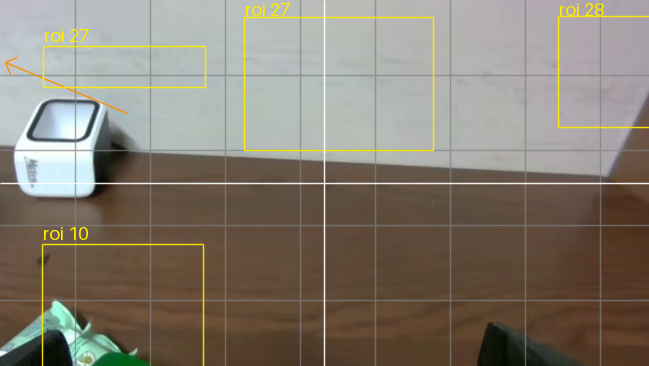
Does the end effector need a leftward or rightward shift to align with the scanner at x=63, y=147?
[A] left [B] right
A

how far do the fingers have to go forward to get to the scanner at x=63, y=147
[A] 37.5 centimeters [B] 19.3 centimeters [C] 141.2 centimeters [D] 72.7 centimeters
A

